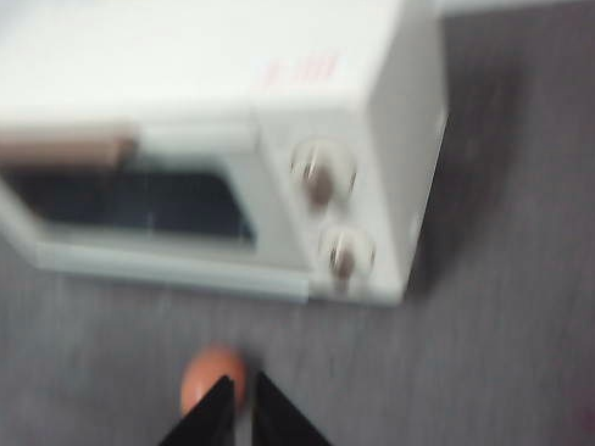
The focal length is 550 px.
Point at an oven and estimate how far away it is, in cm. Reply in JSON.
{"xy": [205, 151], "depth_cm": 33.5}
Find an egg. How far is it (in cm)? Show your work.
Position in the image: (205, 374)
Endpoints: (182, 381), (247, 376)
Apparent size = √((247 - 182)² + (381 - 376)²) = 65 px
True size ≈ 4.6 cm
Depth = focal length · true size / apparent size = 550 · 4.6 / 65 = 38.9 cm
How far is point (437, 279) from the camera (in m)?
0.420
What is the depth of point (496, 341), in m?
0.375
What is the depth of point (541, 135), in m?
0.478
